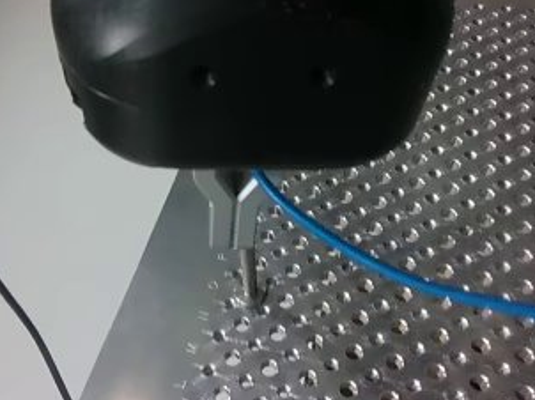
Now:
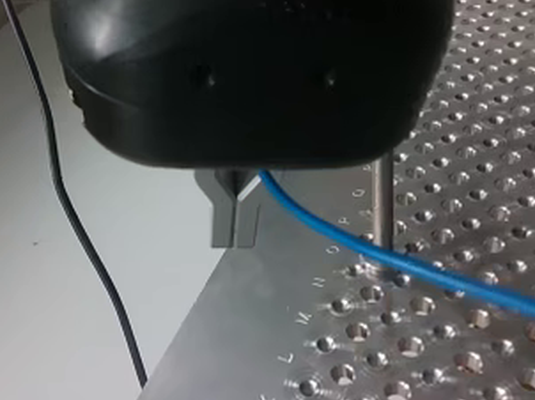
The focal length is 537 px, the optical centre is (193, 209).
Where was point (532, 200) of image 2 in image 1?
[356, 236]
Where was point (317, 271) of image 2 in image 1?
[202, 302]
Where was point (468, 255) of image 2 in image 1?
[310, 286]
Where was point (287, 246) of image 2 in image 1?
[177, 283]
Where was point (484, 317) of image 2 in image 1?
[319, 339]
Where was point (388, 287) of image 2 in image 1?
[254, 318]
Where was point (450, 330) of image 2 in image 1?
[296, 351]
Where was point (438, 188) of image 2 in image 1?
[291, 225]
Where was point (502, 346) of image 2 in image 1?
[330, 362]
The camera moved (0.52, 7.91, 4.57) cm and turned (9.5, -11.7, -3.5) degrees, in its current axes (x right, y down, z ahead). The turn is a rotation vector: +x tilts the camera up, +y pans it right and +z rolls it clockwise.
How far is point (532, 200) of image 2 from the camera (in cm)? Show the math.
Match in image 1: (356, 236)
Lens distortion: small
Corrected for the turn = (356, 236) rotated by (-9.5, 11.7, 3.5) degrees = (487, 349)
Parallax in y = 349 - 200 = 149 px
Pixels from centre = 349 - 209 = 140 px
Depth = (focal length * move down - pixels from centre * move ahead) / parallax = (537 * 7.91 - 140 * 4.57) / 149 = (4247.67 - 639.8) / 149 = 3607.87 / 149 = 24.2 cm
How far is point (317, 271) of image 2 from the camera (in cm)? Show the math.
Match in image 1: (202, 302)
Lens distortion: small
Corrected for the turn = (202, 302) rotated by (-9.5, 11.7, 3.5) degrees = (308, 405)
Parallax in y = 405 - 271 = 134 px
Pixels from centre = 405 - 209 = 196 px
Depth = (focal length * move down - pixels from centre * move ahead) / parallax = (537 * 7.91 - 196 * 4.57) / 134 = (4247.67 - 895.72) / 134 = 3351.95 / 134 = 25.0 cm
